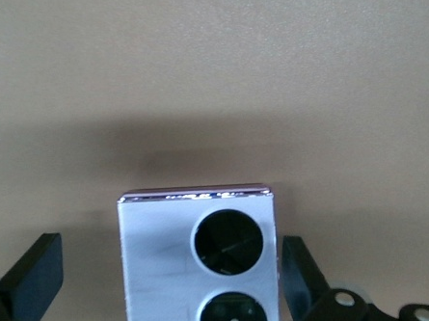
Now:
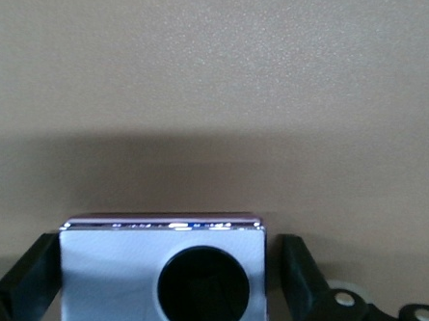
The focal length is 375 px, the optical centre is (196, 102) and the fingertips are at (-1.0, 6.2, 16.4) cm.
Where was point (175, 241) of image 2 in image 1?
[205, 207]
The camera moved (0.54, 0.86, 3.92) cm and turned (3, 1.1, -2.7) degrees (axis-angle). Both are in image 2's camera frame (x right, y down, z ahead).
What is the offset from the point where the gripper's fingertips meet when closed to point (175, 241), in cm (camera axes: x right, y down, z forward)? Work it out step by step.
Match in image 1: (205, 207)
Lens distortion: small
Without the rotation = (205, 207) rotated by (-3, -1.1, 2.7) degrees = (192, 229)
Disparity in x = 192 - 175 = 17 px
Pixels from centre = 192 - 196 = -4 px
Depth = (focal length * move right - pixels from centre * move ahead) / disparity = (375 * 0.54 - (-4) * 3.92) / 17 = (202.5 - (-15.68)) / 17 = 218.18 / 17 = 12.8 cm
Right of the camera = (x - centre x) * depth / focal length = (175 - 196) * 12.8 / 375 = -0.7 cm
Down from the camera = (y - centre y) * depth / focal length = (241 - 102) * 12.8 / 375 = 4.7 cm
Offset = (right, down, depth) - fingertips = (-0.7, 4.7, 12.8) - (-1.0, 6.2, 16.4) = (0.3, -1.5, -3.6) cm
Would closing now pinch that exact spot? maybe
